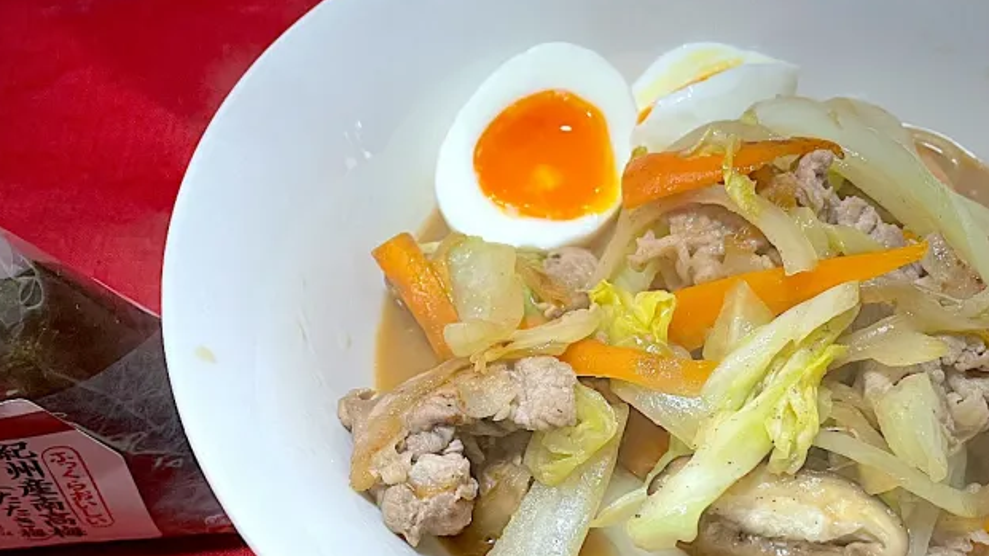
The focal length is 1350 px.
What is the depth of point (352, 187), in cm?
29.2
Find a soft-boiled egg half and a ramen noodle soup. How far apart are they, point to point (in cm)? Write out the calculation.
Soft-boiled egg half: pixel (539, 150), depth: about 31.5 cm
Ramen noodle soup: pixel (754, 387), depth: about 24.9 cm
Difference across the image: about 7.1 cm
Depth difference = 31.5 - 24.9 = 6.6 cm
Distance = sqrt(difference across the image^2 + depth difference^2) = sqrt(7.1^2 + 6.6^2) = 9.7 cm
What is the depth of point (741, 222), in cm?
27.6
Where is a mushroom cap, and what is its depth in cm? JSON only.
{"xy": [800, 531], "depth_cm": 24.5}
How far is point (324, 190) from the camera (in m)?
0.282
